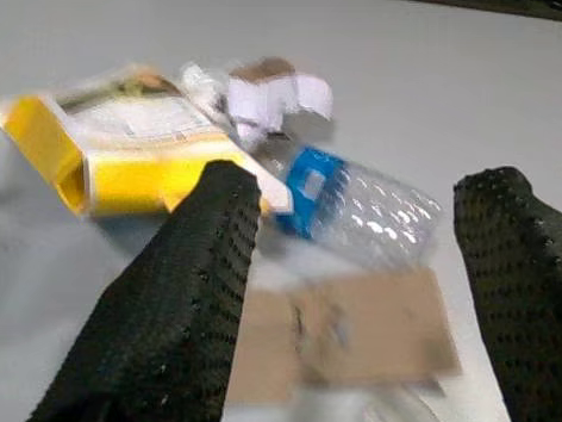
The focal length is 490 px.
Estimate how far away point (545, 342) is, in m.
0.068
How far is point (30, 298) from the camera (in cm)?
22.1
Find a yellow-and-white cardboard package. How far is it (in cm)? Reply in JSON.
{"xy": [122, 144], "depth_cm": 22.2}
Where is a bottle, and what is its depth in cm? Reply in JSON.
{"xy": [354, 210], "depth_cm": 27.4}
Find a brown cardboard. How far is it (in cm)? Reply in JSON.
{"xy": [367, 329], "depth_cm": 23.3}
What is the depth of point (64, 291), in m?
0.227
